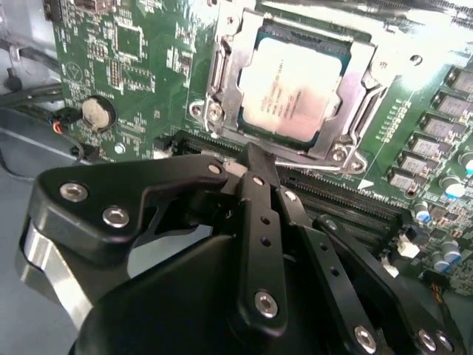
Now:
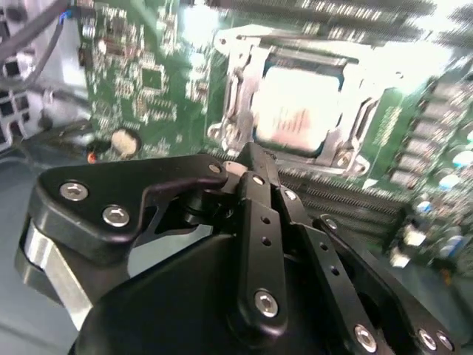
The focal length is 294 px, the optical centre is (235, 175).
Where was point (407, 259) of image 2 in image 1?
[397, 271]
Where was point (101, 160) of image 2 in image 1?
[72, 131]
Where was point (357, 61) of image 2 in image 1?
[368, 38]
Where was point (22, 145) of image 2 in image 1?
out of view
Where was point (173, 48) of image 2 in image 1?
[154, 5]
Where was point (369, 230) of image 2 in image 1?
[360, 235]
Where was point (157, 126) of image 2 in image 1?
[133, 98]
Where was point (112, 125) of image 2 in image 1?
[84, 92]
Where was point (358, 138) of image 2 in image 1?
[358, 131]
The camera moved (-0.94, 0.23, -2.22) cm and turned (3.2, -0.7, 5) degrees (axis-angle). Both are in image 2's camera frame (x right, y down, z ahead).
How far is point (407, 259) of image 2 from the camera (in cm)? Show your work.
Match in image 1: (397, 271)
Lens distortion: small
Without the rotation = (397, 271) rotated by (-3.2, 0.7, -5) degrees = (414, 275)
Disparity in y = 275 − 259 = 16 px
Pixels from centre = 275 − 175 = 100 px
Depth = (focal length × move down − pixels from centre × move ahead) / disparity = (294 × 0.23 − 100 × (-2.22)) / 16 = (67.62 − (-222)) / 16 = 289.62 / 16 = 18.1 cm
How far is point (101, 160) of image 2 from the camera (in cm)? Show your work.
Match in image 1: (72, 131)
Lens distortion: small
Without the rotation = (72, 131) rotated by (-3.2, 0.7, -5) degrees = (75, 162)
Disparity in x = 75 − 101 = -26 px
Pixels from centre = 75 − 235 = -160 px
Depth = (focal length × move right − pixels from centre × move ahead) / disparity = (294 × (-0.94) − (-160) × (-2.22)) / (-26) = (-276.36 − 355.2) / (-26) = -631.56 / (-26) = 24.3 cm
